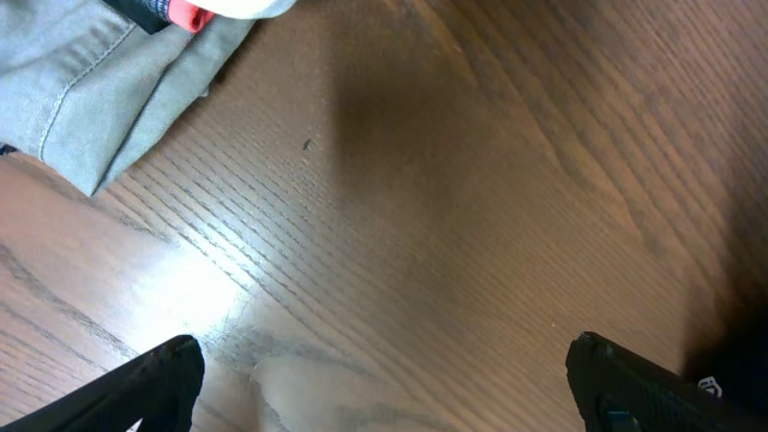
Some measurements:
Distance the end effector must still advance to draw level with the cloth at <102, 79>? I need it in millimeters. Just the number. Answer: 98
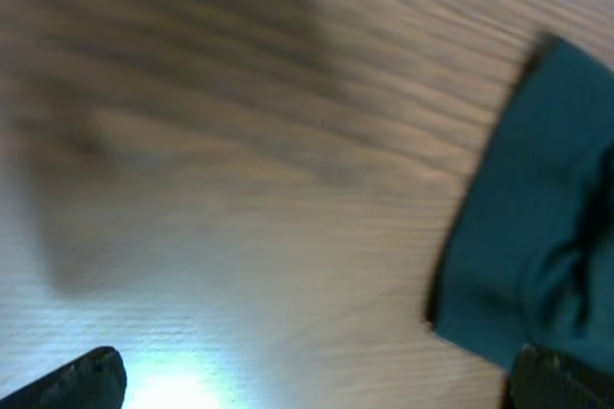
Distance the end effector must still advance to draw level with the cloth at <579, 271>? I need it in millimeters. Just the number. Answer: 137
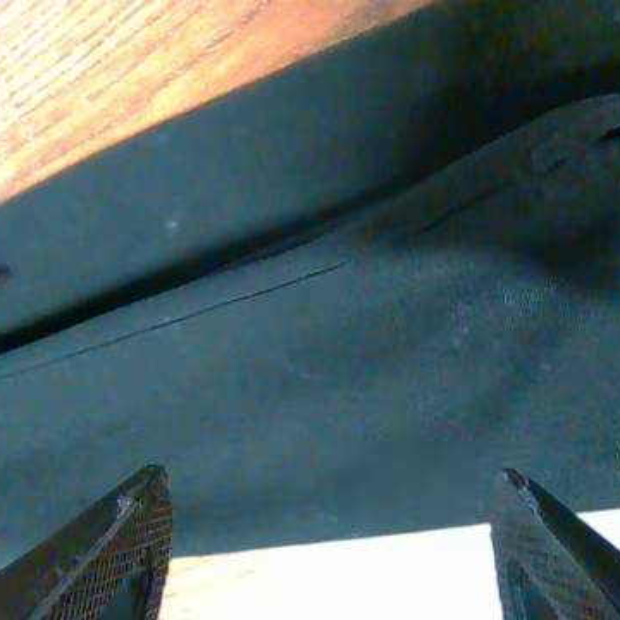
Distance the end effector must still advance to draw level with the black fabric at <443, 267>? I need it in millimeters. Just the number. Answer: 106
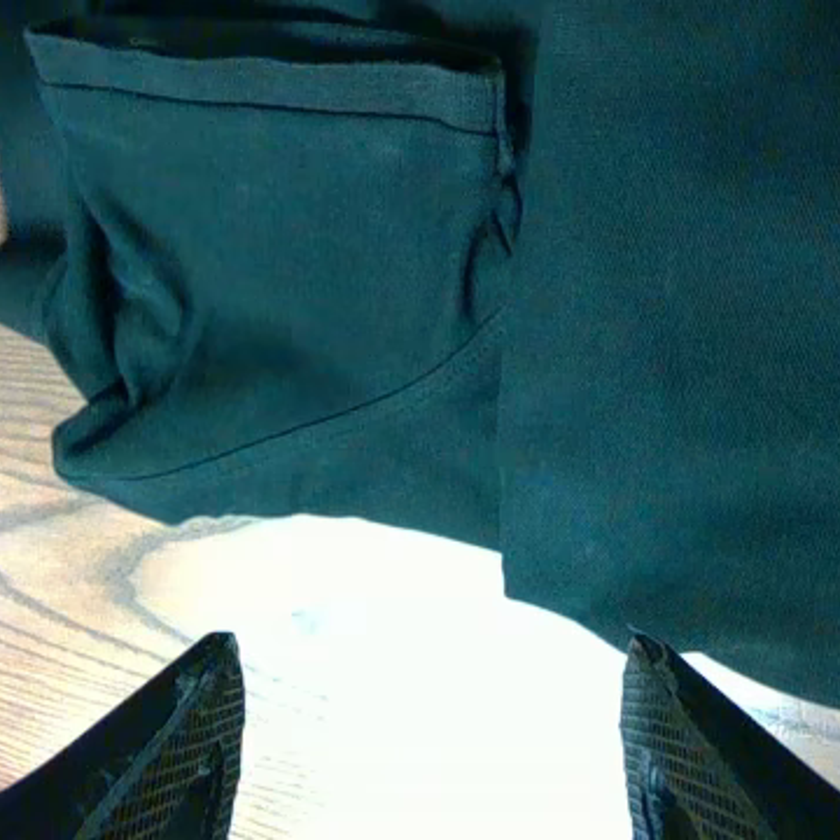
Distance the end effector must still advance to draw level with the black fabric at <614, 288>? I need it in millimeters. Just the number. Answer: 105
